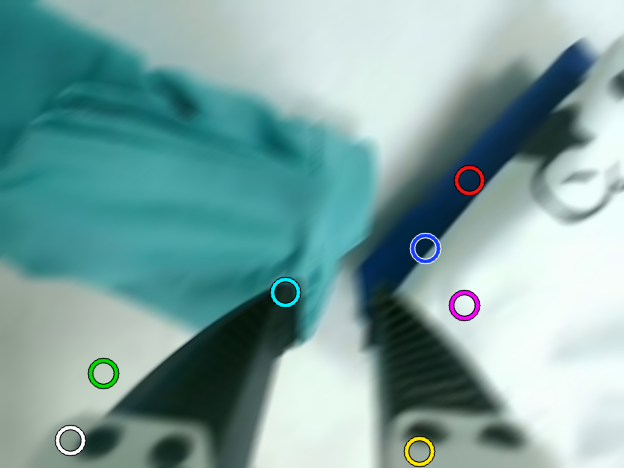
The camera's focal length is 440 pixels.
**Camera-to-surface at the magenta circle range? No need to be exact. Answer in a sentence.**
The surface at the magenta circle is at a depth of 16 cm.

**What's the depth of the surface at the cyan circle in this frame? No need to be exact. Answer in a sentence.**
The camera's distance to the surface at the cyan circle comes out to 13 cm.

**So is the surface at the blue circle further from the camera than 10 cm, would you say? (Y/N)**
Y.

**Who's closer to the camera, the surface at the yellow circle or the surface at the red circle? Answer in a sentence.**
Of the surface at the yellow circle and the surface at the red circle, nearest the camera position is the surface at the yellow circle.

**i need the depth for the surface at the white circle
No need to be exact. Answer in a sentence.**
Seen from the camera, the surface at the white circle lies at a depth of 7 cm.

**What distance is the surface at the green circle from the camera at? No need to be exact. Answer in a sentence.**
The surface at the green circle appears at a camera distance of 23 cm.

